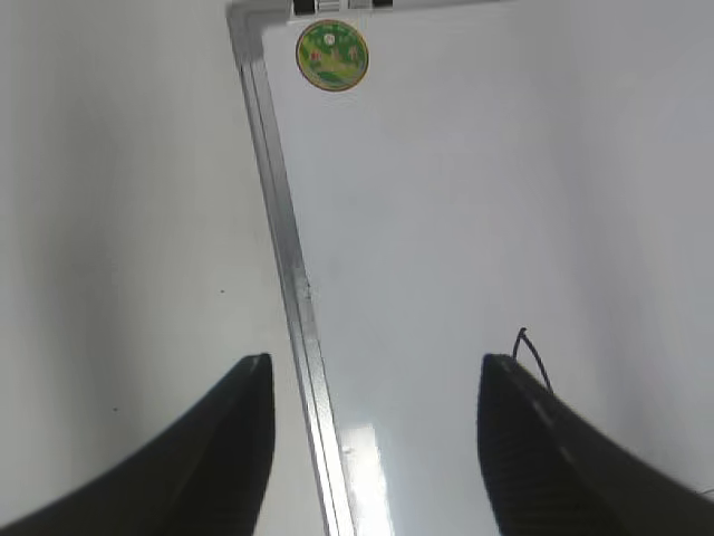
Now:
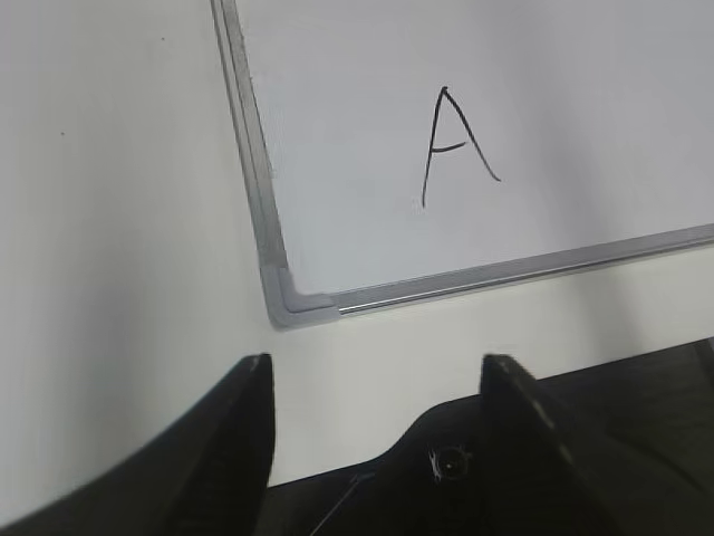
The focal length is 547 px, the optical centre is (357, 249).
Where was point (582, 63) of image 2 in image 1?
[671, 285]
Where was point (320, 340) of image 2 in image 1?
out of view
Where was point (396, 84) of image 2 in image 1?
[470, 328]
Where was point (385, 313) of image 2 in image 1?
out of view
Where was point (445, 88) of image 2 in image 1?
[523, 329]
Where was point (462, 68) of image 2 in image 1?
[542, 302]
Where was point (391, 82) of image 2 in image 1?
[464, 326]
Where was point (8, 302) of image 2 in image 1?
out of view
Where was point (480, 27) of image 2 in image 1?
[562, 248]
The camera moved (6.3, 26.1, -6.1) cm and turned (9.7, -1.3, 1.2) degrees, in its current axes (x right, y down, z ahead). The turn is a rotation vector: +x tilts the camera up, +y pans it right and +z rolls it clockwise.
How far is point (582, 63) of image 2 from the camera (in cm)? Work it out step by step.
Match in image 1: (671, 285)
Lens distortion: small
Without the rotation = (671, 285) rotated by (-9.7, 1.3, -1.2) degrees = (698, 374)
Parallax in y = 374 − 63 = 311 px
Pixels from centre = 374 − 249 = 125 px
Depth = (focal length × move down − pixels from centre × move ahead) ÷ parallax = (547 × 26.1 − 125 × (-6.1)) ÷ 311 = (14276.7 − (-762.5)) ÷ 311 = 15039.2 ÷ 311 = 48.4 cm
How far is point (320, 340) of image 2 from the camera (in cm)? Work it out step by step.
Match in image 1: out of view, so can't triangulate
Depth by eye ≈ 38.9 cm
